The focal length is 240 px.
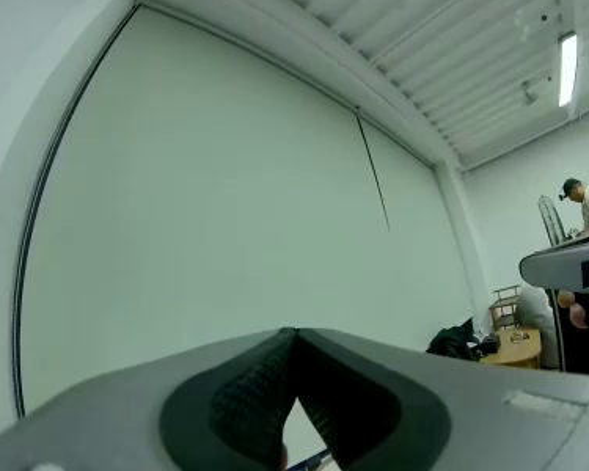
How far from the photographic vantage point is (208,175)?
80.2 centimetres

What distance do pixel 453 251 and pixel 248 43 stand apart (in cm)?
268.3

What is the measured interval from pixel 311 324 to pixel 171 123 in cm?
93.7

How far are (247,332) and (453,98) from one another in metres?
2.83

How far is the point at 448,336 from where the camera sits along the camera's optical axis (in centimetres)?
147.1

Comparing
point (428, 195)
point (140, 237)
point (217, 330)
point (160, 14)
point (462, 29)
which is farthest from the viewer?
point (428, 195)

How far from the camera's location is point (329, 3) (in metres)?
1.15

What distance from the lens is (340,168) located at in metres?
1.35

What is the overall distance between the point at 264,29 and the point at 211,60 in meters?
0.43

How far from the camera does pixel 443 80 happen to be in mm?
1792

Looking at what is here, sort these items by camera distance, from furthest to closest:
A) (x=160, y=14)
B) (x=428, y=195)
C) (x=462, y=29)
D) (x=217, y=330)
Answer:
(x=428, y=195), (x=462, y=29), (x=160, y=14), (x=217, y=330)

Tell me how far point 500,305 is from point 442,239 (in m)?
1.15

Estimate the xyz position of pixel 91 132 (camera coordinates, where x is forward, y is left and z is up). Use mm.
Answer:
(567, 644, 315)

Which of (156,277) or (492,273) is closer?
(156,277)

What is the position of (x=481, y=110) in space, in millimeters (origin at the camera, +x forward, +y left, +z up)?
(2161, -2232, 1430)

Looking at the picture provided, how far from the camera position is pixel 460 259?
2.48 meters

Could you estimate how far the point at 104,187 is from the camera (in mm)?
572

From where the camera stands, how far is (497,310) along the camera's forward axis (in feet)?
7.41

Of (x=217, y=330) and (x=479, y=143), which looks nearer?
(x=217, y=330)

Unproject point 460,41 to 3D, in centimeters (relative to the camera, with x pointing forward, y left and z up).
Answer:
(136.6, -141.5, 158.5)

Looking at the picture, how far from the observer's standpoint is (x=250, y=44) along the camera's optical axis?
113.4 cm

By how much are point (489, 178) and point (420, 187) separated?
5.788 ft

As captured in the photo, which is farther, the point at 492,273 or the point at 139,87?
the point at 492,273
